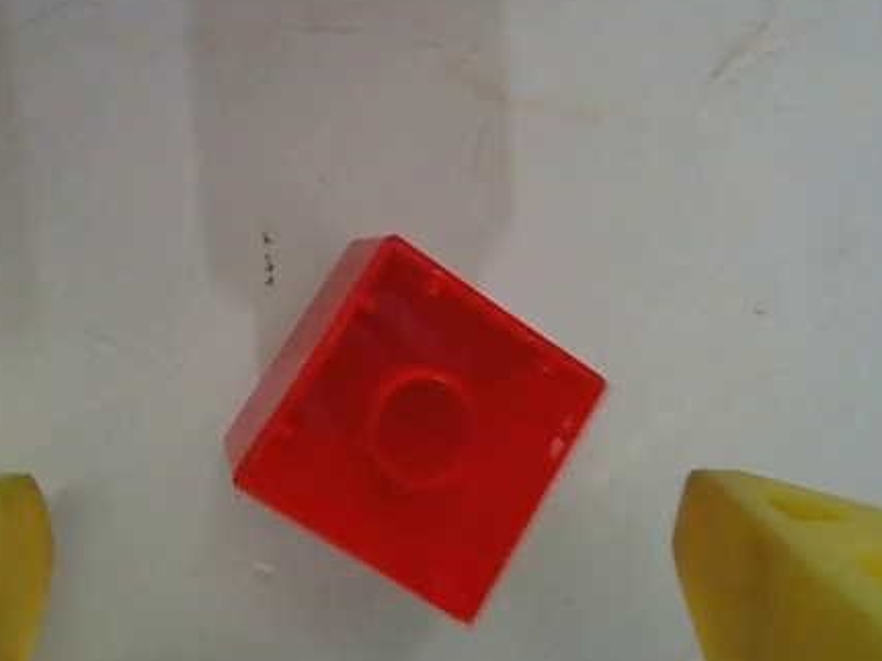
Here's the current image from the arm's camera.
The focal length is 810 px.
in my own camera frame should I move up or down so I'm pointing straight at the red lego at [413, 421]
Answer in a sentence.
To point straight at the red lego at [413, 421], the robot's hand shifts in its camera picture up.
